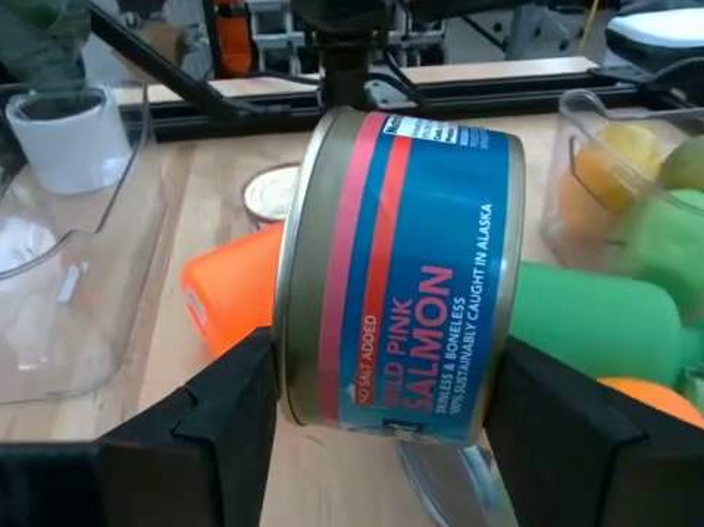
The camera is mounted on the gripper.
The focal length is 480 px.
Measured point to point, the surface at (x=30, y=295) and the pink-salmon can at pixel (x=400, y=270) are 8.3 inches apart.
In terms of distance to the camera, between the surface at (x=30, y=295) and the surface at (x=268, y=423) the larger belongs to the surface at (x=30, y=295).
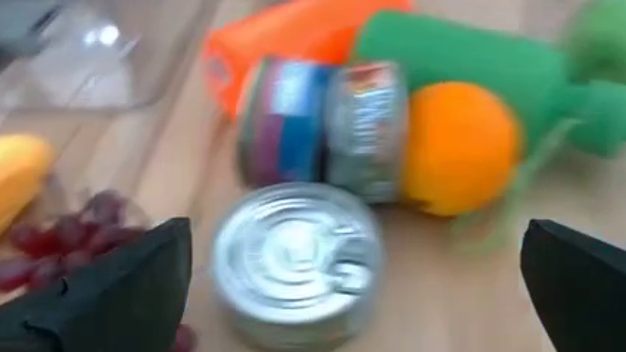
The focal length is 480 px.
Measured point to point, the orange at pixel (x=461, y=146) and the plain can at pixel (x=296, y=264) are 4.1 inches apart.
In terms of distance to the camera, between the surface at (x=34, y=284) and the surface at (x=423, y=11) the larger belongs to the surface at (x=423, y=11).
